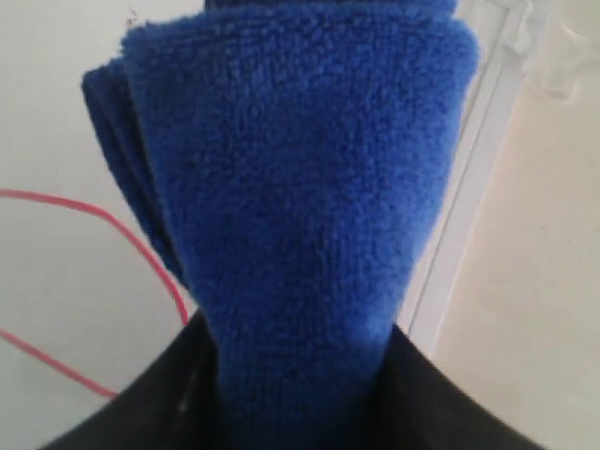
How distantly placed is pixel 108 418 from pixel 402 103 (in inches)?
2.28

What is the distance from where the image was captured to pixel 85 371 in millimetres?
159

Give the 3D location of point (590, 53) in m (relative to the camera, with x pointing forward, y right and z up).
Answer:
(0.203, 0.109, 0.065)

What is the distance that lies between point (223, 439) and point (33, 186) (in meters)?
0.118

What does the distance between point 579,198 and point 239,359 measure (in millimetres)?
162

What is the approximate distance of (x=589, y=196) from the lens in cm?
19.9

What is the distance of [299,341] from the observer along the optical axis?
0.080 m

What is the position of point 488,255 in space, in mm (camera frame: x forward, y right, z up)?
(189, 65, -10)

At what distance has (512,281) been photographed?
0.625 feet

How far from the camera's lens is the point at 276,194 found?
7.6cm

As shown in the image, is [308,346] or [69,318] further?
[69,318]

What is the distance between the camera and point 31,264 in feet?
0.515

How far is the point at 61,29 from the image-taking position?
0.532 ft

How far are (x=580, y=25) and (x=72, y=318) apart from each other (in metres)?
0.204

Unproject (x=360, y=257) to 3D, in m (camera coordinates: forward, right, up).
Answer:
(0.079, 0.009, -0.005)

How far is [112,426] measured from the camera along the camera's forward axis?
70 mm

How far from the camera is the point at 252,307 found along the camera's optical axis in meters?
0.080

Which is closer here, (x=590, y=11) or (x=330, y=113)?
(x=330, y=113)

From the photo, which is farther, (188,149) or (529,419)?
(529,419)

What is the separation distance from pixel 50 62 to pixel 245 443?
5.42 inches
